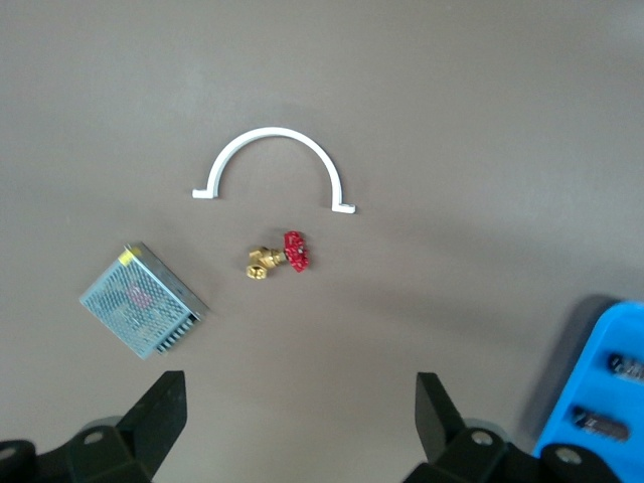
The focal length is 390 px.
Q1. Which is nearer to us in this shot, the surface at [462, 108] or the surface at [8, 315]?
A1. The surface at [462, 108]

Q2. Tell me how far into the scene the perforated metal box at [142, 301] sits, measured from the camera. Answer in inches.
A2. Roughly 19.6 inches

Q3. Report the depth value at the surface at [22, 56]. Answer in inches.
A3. Roughly 18.8 inches

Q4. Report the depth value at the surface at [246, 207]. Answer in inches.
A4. Roughly 19.7 inches

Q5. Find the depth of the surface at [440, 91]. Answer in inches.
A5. Roughly 18.3 inches

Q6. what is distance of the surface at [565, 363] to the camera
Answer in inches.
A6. Roughly 20.5 inches

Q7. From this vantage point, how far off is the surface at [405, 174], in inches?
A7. Roughly 19.1 inches

